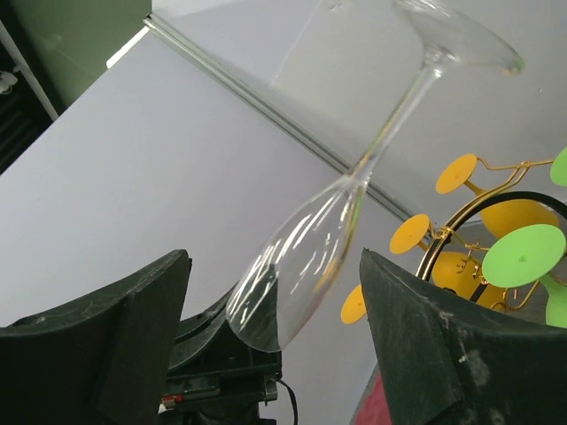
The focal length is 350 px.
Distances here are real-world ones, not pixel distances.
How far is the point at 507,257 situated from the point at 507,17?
0.348 meters

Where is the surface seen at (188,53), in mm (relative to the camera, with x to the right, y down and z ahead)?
(-228, -412, 873)

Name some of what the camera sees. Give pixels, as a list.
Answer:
- glass [310,253]

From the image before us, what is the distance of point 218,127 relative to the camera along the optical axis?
88.2cm

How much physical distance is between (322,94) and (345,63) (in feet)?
0.383

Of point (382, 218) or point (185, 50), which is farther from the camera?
point (382, 218)

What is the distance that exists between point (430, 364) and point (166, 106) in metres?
0.885

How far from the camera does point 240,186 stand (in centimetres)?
87.2

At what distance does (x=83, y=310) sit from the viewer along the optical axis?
0.082 metres

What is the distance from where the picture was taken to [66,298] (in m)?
0.714

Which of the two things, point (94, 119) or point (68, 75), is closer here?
point (94, 119)

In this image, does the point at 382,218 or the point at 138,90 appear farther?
the point at 382,218

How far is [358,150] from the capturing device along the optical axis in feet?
2.898

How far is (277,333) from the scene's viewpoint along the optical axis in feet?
0.729

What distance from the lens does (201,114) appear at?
87.5cm

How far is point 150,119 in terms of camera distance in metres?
0.834

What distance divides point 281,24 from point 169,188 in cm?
42.9

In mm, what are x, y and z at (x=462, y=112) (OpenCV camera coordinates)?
(333, -189, 628)
